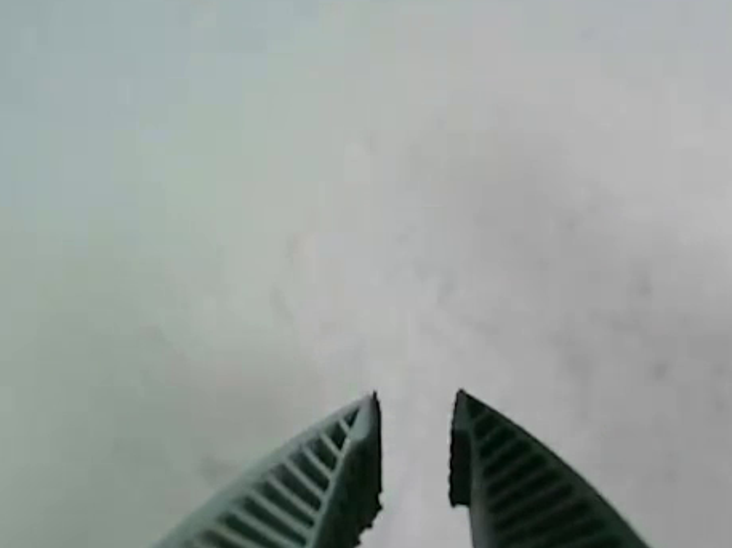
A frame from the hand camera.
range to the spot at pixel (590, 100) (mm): 233
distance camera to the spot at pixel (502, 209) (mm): 221
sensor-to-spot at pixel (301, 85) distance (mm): 250
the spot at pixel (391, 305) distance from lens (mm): 212
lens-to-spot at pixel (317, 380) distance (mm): 205
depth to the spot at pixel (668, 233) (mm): 211
